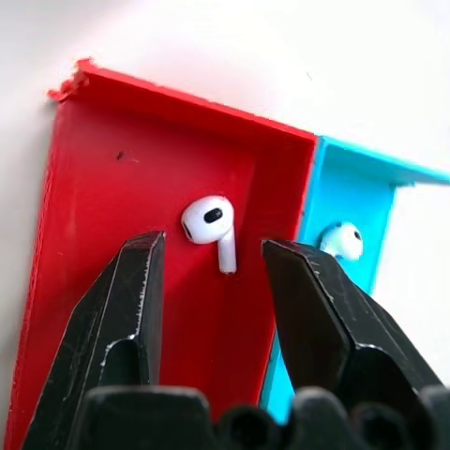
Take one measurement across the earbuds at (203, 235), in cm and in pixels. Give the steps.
True size ~ 1.8 cm
Edge pixels: (186, 236), (234, 234)
Size in the image = sqrt((234 - 186)**2 + (236 - 234)**2) = 48 px
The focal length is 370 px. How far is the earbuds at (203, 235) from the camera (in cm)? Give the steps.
Depth = focal length * true size / size in the image = 370 * 1.8 / 48 = 13.9 cm
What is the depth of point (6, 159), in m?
0.112
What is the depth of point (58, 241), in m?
0.117
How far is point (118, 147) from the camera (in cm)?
12.1
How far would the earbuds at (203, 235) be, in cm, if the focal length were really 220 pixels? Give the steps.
Depth = focal length * true size / size in the image = 220 * 1.8 / 48 = 8.2 cm
